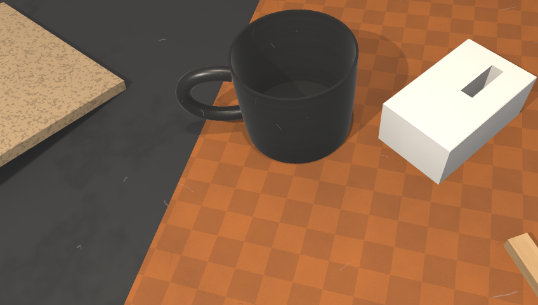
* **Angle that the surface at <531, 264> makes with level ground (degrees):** 0
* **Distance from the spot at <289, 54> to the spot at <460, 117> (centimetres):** 12
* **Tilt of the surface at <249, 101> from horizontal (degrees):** 89
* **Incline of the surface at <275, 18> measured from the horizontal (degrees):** 90
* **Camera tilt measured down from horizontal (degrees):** 54
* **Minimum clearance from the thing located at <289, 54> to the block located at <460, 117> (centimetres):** 2
